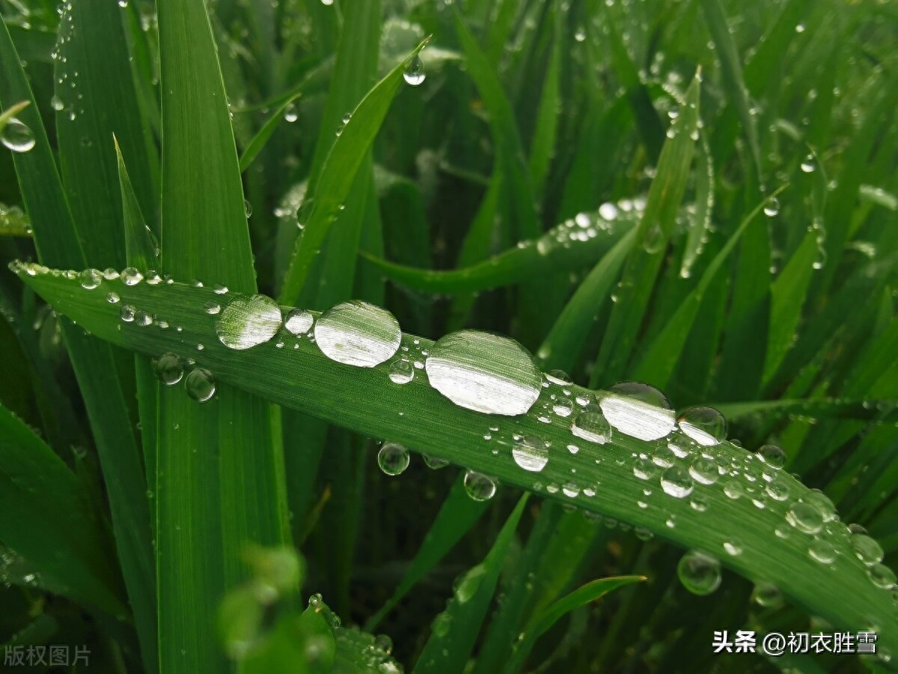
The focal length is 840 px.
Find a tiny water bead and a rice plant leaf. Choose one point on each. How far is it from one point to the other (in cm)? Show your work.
Tiny water bead: pixel (484, 373), depth ≈ 5.3 cm
Rice plant leaf: pixel (340, 176), depth ≈ 6.4 cm
Gap across the image ≈ 1.8 cm
Depth gap = 6.4 − 5.3 = 1.1 cm
Straight-line distance = √(gap across the image² + depth gap²) = √(1.8² + 1.1²) = 2.1 cm
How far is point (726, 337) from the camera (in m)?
0.084
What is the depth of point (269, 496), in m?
0.052
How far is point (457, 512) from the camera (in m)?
0.070
